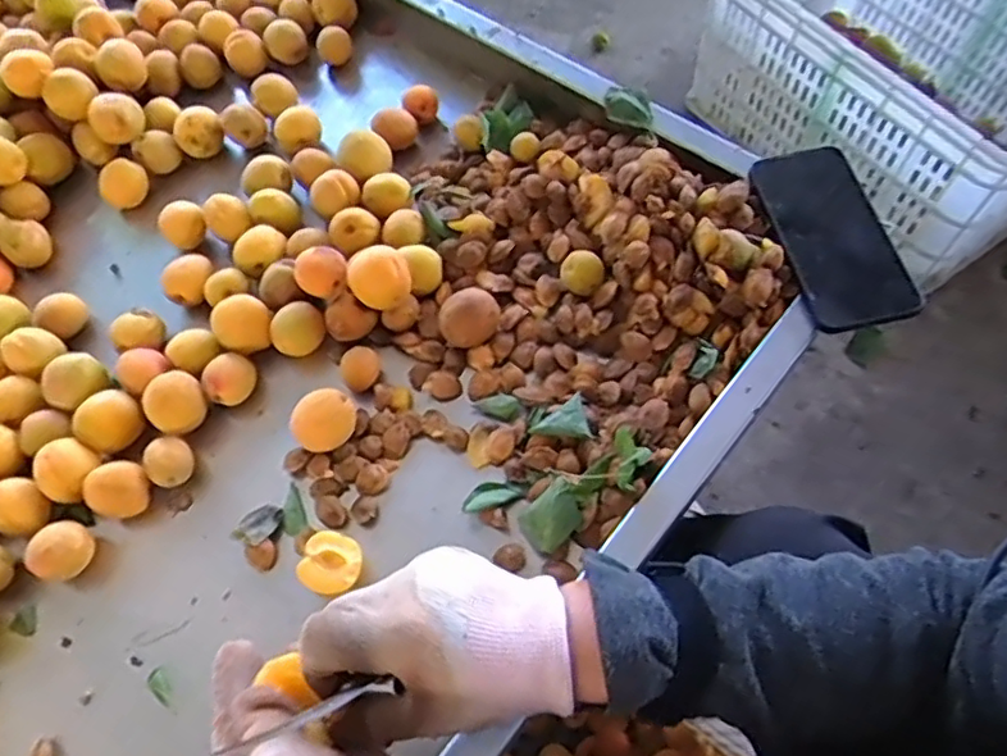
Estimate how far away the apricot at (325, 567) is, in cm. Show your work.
Endpoints: (296, 565), (363, 565)
Physical size ≈ 4.8 cm
Apparent size = 363 − 296 = 67 px
Focal length ≈ 740 px
Depth = focal length × physical size / apparent size = 740 × 4.8 / 67 = 53.0 cm
